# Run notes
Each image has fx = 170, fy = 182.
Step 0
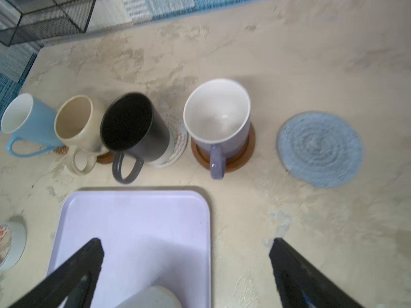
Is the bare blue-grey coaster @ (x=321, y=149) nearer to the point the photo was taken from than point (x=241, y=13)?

Yes

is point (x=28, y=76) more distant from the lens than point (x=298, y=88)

Yes

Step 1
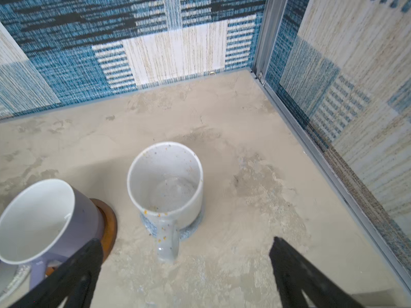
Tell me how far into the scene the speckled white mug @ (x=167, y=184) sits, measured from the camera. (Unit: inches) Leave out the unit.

11.2

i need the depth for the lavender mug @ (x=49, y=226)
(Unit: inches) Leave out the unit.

9.0

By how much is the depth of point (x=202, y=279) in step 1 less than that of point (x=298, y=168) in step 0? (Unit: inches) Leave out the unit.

1.7

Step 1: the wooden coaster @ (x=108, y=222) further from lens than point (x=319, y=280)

Yes

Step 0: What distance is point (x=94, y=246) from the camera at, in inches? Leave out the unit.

3.3

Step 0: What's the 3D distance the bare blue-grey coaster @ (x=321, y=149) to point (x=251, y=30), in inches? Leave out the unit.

10.6

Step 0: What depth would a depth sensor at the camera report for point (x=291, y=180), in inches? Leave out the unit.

10.9

